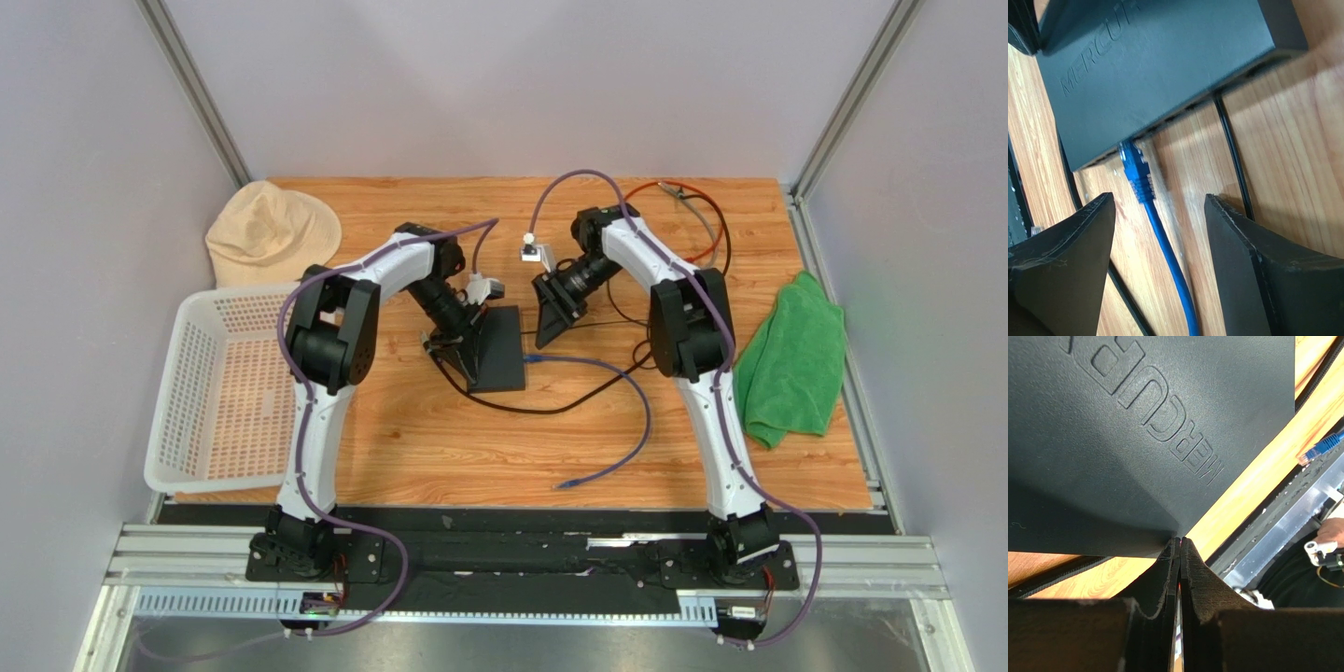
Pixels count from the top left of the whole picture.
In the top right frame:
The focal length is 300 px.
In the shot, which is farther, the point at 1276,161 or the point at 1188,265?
the point at 1188,265

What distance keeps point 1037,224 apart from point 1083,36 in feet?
0.867

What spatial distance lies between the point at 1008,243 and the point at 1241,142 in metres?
0.443

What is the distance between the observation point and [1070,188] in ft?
0.839

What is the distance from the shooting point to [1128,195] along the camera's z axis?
205mm

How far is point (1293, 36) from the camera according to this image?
0.098 metres

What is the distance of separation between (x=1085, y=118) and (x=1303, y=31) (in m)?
0.119

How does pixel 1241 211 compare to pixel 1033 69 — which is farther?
pixel 1033 69

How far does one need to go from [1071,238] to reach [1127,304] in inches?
6.42

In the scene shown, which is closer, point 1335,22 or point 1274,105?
point 1335,22

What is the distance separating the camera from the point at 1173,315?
0.646ft

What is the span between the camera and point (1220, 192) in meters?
0.148

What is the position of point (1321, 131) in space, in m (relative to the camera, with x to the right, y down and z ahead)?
(0.052, -0.013, 0.110)

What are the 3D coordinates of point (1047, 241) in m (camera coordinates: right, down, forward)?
(-0.037, 0.021, 0.086)

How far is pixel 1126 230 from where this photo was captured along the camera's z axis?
0.216 metres

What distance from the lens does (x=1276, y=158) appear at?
124mm

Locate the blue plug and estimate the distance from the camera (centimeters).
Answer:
[1135,165], 16.2 centimeters

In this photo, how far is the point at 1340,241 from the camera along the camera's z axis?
0.113 metres
